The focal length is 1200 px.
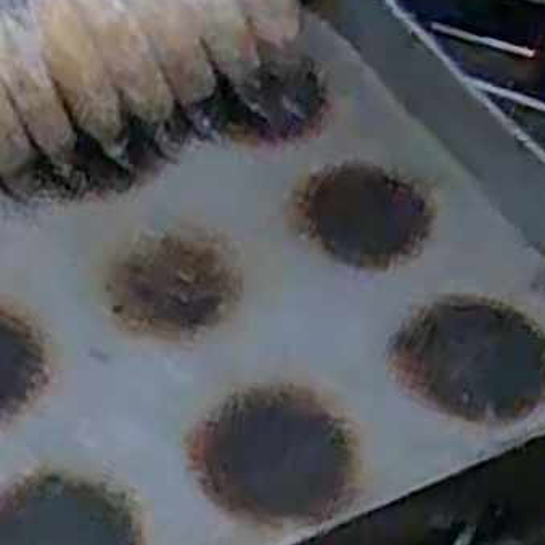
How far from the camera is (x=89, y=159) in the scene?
710 millimetres

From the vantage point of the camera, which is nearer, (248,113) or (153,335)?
(153,335)

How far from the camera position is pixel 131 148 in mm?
722

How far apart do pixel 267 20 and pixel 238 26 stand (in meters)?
0.018

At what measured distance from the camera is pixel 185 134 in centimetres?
73.5

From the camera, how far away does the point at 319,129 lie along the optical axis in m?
0.743

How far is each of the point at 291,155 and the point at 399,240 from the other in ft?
0.321

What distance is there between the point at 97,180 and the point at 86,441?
0.567ft

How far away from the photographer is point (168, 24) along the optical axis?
719mm

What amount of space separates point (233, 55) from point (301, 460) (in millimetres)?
267

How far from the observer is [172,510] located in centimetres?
57.6

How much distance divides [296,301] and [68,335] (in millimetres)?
129

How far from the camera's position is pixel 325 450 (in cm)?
59.7

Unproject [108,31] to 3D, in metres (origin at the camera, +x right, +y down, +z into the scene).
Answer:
(-0.096, -0.141, 0.701)

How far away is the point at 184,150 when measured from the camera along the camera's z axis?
0.735 m

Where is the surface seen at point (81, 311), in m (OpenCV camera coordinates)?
(-0.106, 0.021, 0.661)

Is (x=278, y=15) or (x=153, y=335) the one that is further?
(x=278, y=15)

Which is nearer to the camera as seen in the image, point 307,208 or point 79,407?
point 79,407

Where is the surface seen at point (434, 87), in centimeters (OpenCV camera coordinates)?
(9.6, -10.9, 71.2)

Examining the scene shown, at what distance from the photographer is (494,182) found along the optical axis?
0.673 meters

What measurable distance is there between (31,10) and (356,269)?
0.787 feet
